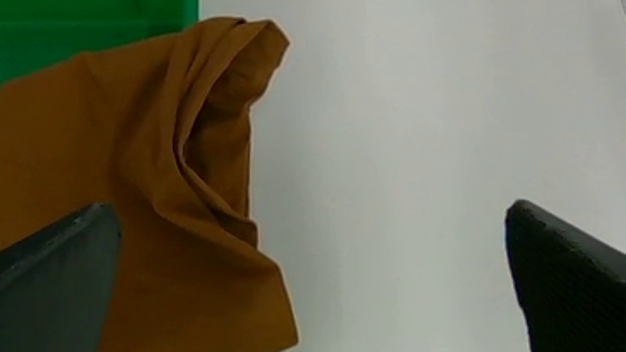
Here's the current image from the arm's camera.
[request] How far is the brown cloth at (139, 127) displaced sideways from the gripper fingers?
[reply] Left by 101 millimeters.
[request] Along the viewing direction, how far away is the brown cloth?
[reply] 405 millimeters.
